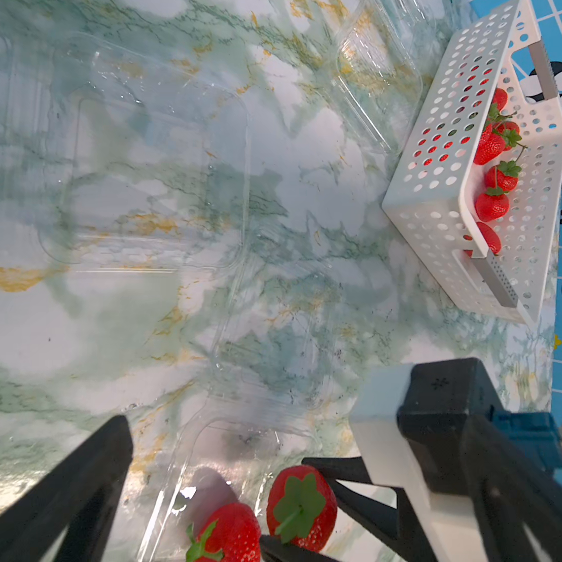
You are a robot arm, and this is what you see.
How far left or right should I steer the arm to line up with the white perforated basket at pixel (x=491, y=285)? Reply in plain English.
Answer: The TCP must translate sideways to align with the white perforated basket, by 185 millimetres right.
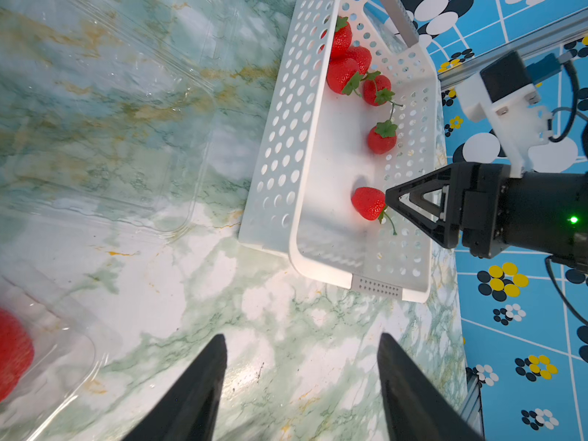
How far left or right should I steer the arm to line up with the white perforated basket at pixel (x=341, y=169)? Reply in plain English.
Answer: The TCP must translate sideways to align with the white perforated basket, by 56 millimetres right.
